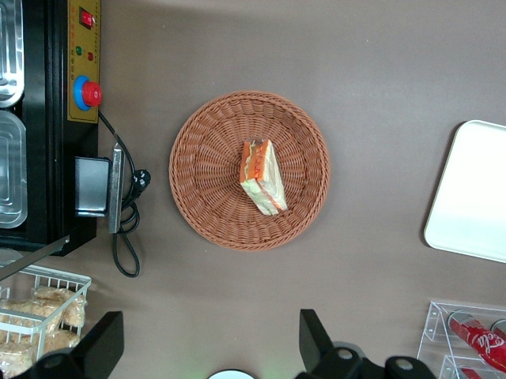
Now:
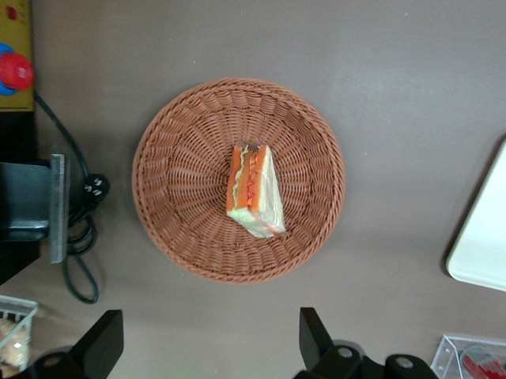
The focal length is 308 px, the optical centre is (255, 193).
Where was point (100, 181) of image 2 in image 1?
[143, 174]
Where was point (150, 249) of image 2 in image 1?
[180, 229]
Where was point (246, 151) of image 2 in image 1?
[253, 145]
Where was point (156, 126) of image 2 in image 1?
[187, 128]
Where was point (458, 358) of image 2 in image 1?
[445, 322]
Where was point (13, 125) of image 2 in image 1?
[86, 133]
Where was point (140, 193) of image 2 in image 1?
[175, 179]
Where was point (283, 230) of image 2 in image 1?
[285, 206]
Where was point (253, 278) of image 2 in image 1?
[263, 245]
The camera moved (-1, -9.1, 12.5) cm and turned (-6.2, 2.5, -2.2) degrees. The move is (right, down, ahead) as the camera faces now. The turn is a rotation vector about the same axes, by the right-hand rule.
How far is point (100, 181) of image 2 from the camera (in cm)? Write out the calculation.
Match in image 1: (143, 174)
Lens distortion: small
Corrected for the turn = (143, 174) rotated by (6.2, -2.5, 2.2) degrees = (127, 135)
Disparity in y = 135 - 181 = -46 px
Pixels from centre = 135 - 193 = -58 px
Depth = (focal length * move down - pixels from centre * move ahead) / disparity = (308 * (-9.1) - (-58) * 12.5) / (-46) = (-2802.8 - (-725)) / (-46) = -2077.8 / (-46) = 45.2 cm
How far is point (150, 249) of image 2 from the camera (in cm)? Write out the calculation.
Match in image 1: (180, 229)
Lens distortion: small
Corrected for the turn = (180, 229) rotated by (6.2, -2.5, 2.2) degrees = (165, 193)
Disparity in y = 193 - 249 = -56 px
Pixels from centre = 193 - 193 = 0 px
Depth = (focal length * move down - pixels from centre * move ahead) / disparity = (308 * (-9.1) - 0 * 12.5) / (-56) = (-2802.8 - 0) / (-56) = -2802.8 / (-56) = 50.1 cm
